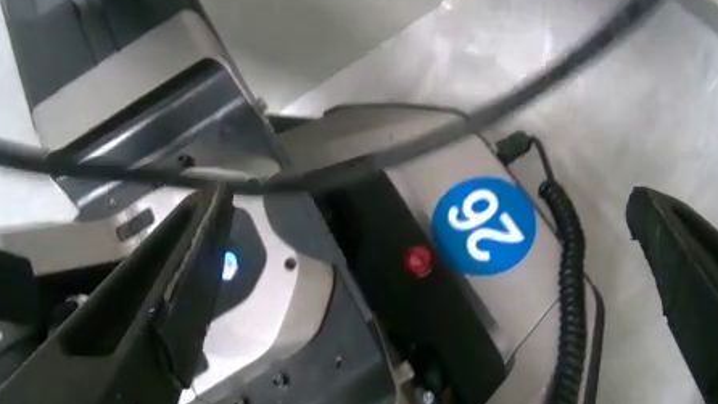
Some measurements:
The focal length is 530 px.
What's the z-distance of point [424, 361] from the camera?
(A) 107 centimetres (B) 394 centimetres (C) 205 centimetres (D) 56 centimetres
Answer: D
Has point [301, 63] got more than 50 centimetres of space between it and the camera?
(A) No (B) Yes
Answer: B
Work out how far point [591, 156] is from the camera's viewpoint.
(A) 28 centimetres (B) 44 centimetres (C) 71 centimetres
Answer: C
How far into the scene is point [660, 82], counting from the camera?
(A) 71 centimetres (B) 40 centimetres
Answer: A
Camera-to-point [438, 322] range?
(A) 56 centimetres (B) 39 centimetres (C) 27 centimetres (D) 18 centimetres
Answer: A
